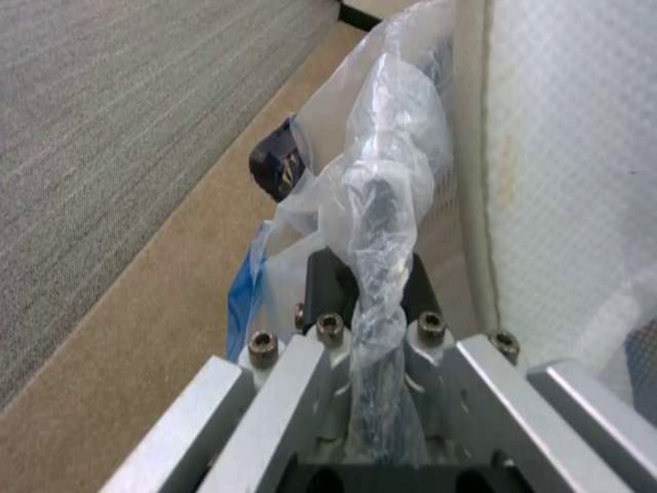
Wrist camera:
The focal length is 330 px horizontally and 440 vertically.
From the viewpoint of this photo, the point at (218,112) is 84.3 cm away.
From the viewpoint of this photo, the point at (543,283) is 11.9 cm away.
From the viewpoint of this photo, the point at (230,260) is 59.3 cm away.
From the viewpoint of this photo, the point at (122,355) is 47.2 cm away.
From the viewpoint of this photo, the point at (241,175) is 71.9 cm away.
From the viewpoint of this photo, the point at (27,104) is 71.8 cm away.
